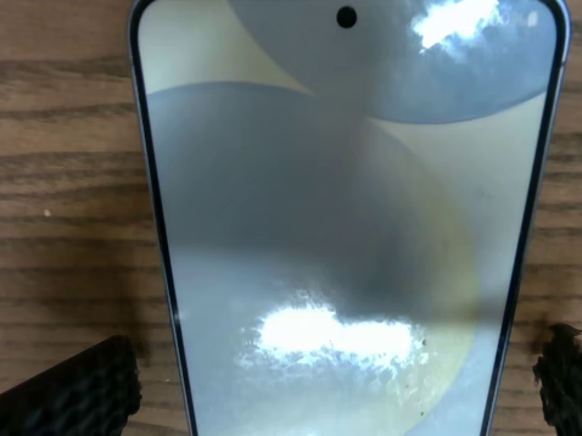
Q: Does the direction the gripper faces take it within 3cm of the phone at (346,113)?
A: no
